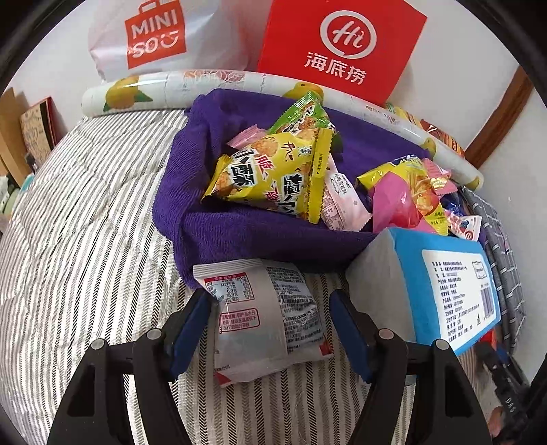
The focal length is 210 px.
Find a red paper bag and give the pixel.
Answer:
(342, 45)

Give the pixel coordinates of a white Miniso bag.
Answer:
[154,37]

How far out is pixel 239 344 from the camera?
0.094 metres

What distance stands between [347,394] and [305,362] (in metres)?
0.040

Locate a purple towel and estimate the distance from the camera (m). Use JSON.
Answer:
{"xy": [191, 219], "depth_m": 0.101}

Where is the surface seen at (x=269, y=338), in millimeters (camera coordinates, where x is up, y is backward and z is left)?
(-50, -96, 0)

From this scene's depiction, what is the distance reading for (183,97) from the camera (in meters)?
0.207

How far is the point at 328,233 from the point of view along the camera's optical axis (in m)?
0.120

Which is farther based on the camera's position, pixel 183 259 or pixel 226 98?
pixel 226 98

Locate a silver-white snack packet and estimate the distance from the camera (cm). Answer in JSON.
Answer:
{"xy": [267, 314], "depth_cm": 9.8}

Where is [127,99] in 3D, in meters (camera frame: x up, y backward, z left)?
(0.186, -0.186, 0.192)

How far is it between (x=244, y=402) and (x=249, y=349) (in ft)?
0.122

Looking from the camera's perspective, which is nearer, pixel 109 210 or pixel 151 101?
pixel 109 210

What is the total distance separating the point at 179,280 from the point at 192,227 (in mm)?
44

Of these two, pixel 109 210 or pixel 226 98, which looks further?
pixel 226 98

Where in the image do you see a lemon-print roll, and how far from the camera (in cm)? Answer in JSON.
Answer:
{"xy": [136, 92], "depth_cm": 18.3}

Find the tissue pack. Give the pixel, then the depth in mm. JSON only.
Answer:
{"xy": [444, 284], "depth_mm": 90}

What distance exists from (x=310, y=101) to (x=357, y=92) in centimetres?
14.9

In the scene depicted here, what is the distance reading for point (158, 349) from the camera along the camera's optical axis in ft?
0.208

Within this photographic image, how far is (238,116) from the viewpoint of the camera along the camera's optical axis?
0.211 meters

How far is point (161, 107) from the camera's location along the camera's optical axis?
0.724 feet

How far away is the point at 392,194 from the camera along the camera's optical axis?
0.147 meters

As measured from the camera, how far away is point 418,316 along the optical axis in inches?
3.08
